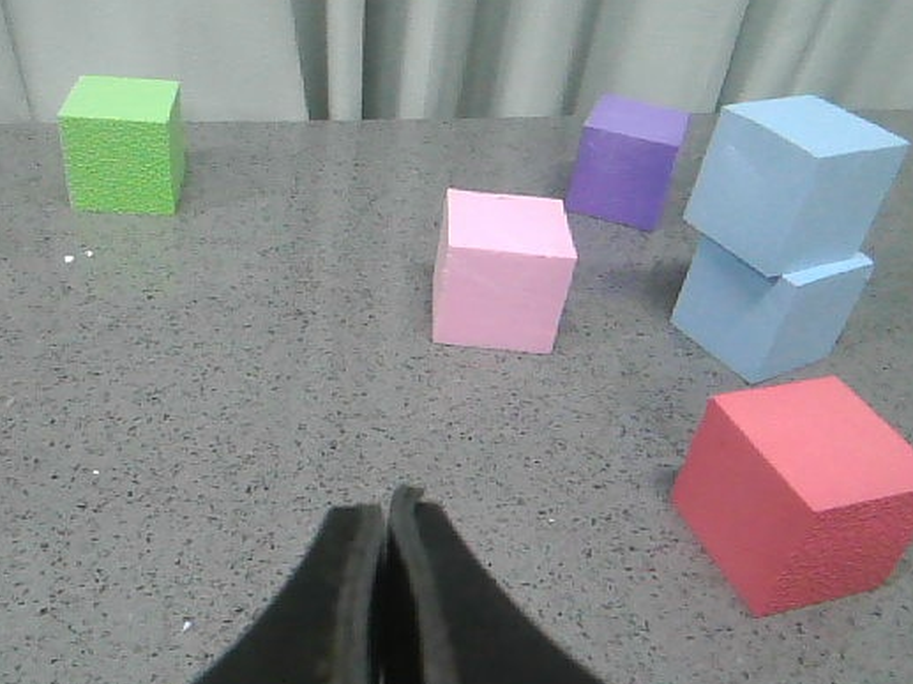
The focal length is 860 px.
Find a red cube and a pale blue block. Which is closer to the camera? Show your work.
Red cube: pixel (802, 492), depth ≈ 30.3 cm
Pale blue block: pixel (795, 179), depth ≈ 38.8 cm
Comparison: 30.3 < 38.8
Answer: red cube
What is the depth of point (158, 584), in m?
0.320
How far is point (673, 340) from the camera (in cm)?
47.1
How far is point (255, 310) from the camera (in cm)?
46.0
